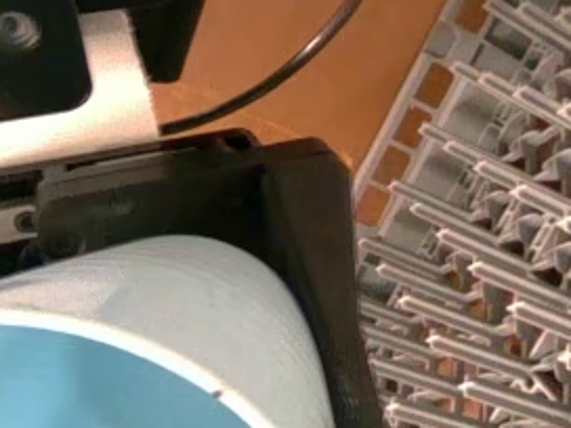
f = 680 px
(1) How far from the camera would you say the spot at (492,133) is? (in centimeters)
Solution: 58.0
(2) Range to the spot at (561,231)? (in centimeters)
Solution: 45.8
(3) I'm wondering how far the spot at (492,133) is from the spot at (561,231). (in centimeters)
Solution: 14.8
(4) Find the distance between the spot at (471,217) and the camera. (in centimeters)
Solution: 56.4
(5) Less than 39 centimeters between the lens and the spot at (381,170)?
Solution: No.
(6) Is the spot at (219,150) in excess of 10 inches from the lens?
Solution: No.
